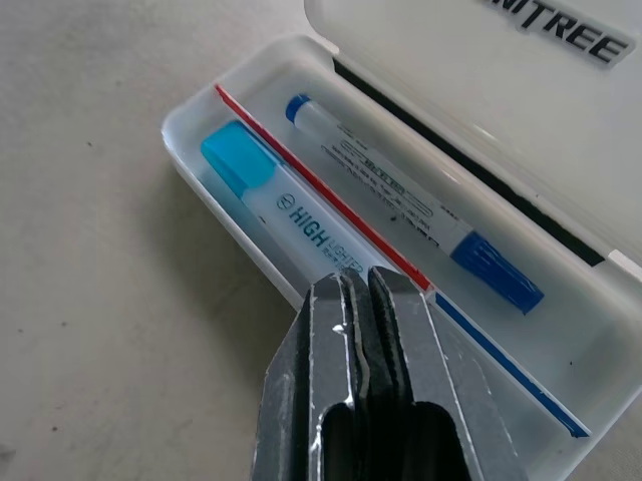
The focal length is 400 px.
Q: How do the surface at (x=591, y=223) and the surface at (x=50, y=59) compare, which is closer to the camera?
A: The surface at (x=591, y=223).
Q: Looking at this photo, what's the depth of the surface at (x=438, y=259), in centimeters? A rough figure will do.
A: About 15 centimetres.
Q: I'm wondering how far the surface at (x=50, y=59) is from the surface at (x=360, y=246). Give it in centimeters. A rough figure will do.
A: I get 23 centimetres.
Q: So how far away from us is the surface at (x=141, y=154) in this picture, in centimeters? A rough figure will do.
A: Estimated at 19 centimetres.
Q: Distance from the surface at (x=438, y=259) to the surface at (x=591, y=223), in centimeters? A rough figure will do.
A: That's roughly 5 centimetres.
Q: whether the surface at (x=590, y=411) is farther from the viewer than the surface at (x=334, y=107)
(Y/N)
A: N
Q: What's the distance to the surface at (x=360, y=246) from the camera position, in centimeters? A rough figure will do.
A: About 13 centimetres from the camera.
